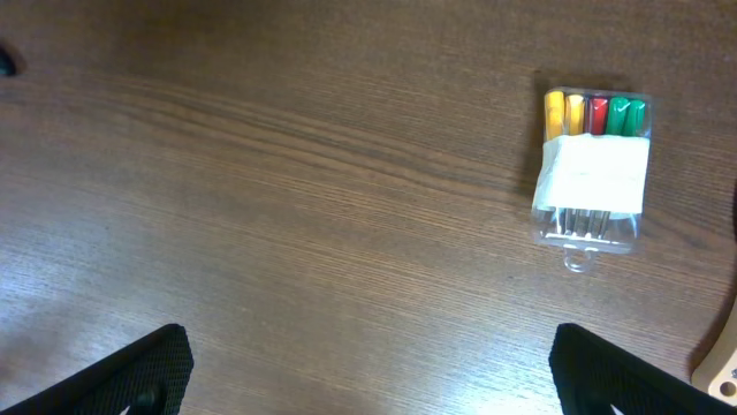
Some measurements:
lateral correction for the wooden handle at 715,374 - Right 25.1 centimeters
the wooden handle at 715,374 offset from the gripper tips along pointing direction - 12.3 centimeters
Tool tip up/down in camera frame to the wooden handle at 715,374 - Down
